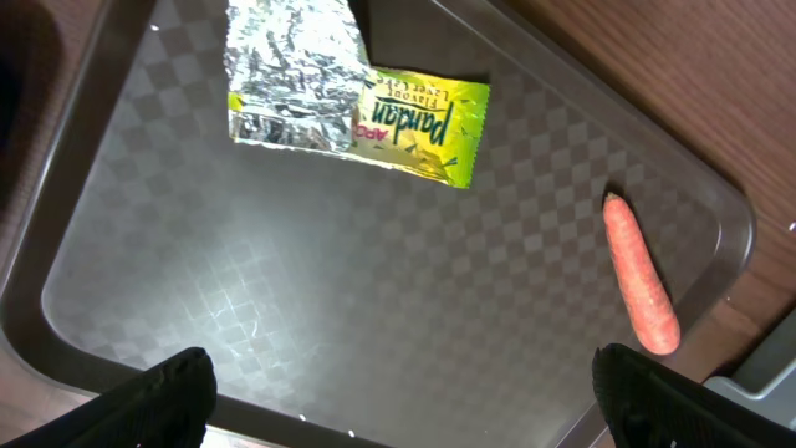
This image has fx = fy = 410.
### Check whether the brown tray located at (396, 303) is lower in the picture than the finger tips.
No

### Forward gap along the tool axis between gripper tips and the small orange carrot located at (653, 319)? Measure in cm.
Approx. 15.3 centimeters

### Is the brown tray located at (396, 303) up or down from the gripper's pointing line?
Down

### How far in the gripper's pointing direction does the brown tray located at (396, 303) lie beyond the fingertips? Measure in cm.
Approx. 14.5 centimeters

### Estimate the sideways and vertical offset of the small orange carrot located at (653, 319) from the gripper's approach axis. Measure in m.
Right by 0.177 meters and down by 0.110 meters

